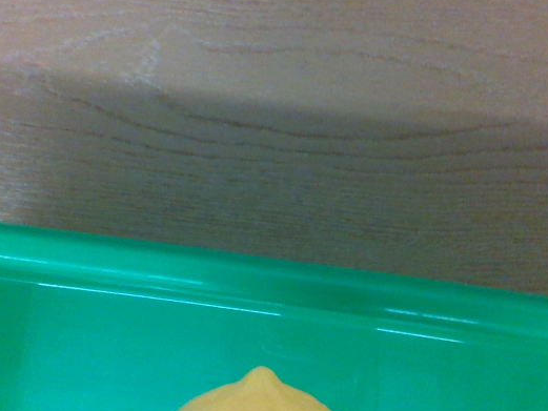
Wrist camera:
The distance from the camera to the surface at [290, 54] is thirteen inches.
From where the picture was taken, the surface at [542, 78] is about thirteen inches away.
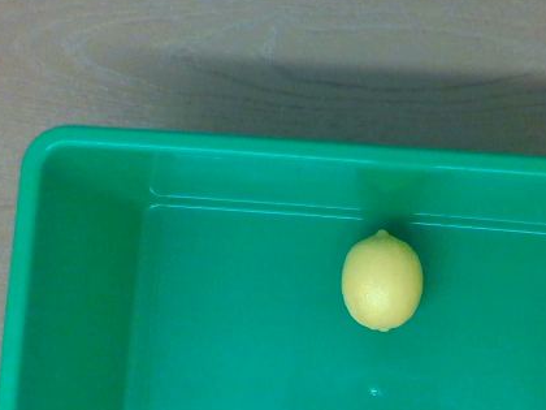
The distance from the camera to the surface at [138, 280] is twenty-two inches.
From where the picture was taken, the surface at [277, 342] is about twenty-one inches away.
